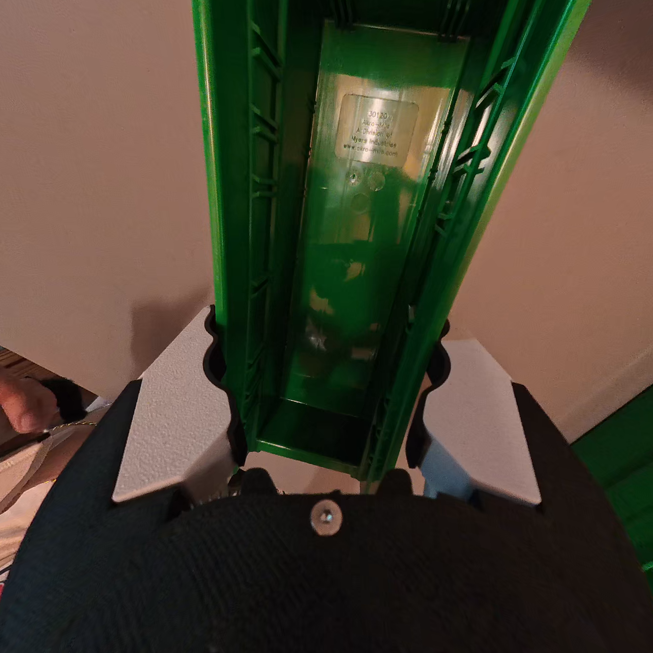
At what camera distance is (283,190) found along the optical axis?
0.469 feet

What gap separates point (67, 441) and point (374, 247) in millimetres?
270

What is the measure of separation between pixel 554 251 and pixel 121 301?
1.385 ft

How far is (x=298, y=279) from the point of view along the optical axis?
0.627 ft

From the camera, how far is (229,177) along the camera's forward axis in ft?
0.334

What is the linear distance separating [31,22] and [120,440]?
0.349 metres

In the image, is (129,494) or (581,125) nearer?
(129,494)

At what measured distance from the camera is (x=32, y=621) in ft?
0.135

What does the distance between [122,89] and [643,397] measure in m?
0.492

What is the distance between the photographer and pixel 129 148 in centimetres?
23.8

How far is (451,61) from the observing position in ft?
0.431

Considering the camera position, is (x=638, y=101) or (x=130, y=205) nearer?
(x=638, y=101)

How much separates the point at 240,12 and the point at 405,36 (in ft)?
0.291

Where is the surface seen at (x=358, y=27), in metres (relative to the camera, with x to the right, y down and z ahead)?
(0.016, -0.147, 0.134)

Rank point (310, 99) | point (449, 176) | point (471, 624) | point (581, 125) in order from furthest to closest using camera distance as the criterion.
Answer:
point (581, 125) > point (310, 99) > point (449, 176) > point (471, 624)

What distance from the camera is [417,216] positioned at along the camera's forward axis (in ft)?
0.519

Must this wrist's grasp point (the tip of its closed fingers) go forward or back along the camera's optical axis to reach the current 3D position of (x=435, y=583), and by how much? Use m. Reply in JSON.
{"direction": "back", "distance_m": 0.110}

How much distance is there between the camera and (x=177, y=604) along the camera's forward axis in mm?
40

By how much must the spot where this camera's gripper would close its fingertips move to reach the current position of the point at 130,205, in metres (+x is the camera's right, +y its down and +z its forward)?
(-0.187, -0.101, 0.109)

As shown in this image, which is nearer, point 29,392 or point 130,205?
point 29,392

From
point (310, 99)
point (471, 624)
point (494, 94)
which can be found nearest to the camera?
point (471, 624)

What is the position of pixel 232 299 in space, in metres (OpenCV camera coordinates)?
(-0.042, -0.012, 0.123)

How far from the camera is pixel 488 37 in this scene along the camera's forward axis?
112 millimetres

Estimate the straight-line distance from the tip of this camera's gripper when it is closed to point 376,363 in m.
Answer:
0.076

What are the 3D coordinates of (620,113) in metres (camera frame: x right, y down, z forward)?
(0.175, -0.127, 0.163)

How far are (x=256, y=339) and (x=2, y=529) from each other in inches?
18.72

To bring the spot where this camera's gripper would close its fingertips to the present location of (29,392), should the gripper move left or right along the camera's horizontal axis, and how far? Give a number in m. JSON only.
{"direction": "left", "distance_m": 0.197}
